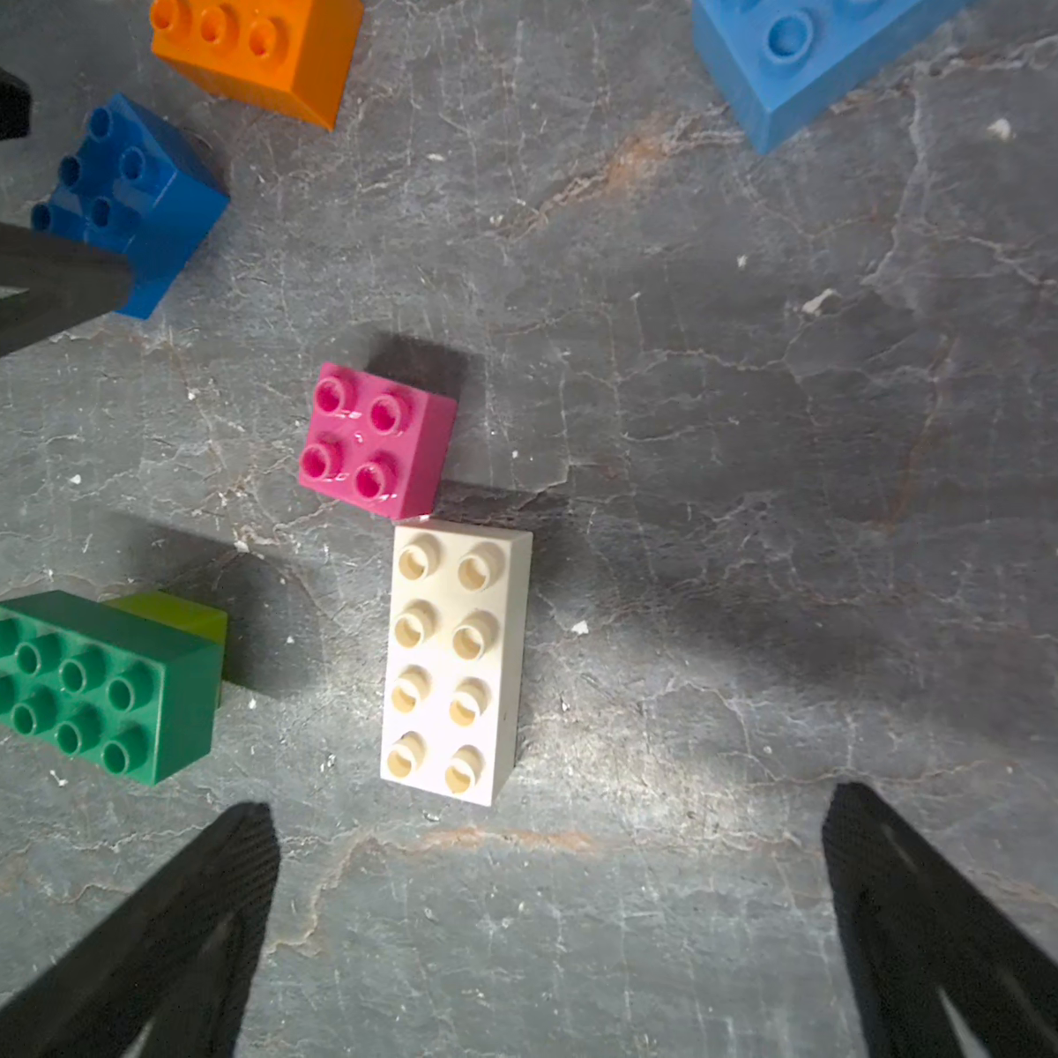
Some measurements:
- Roughly how far is the pink square brick located at (377, 443) from the dark green brick located at (101, 681) in the actual scene, in cm? Number only.
= 9.8
- what is distance of the orange brick located at (265, 53) to the camera
Measure in cm. Number only.
= 15.5
- width of the pink square brick located at (377, 443), in cm? Number only.
= 3.6
- I want to know how far the pink square brick located at (377, 443) is from the camera. Measure in cm. Number only.
= 15.2
- Compute the depth of the dark green brick located at (101, 681) in camera coordinates. Measure in cm. Number only.
= 16.1
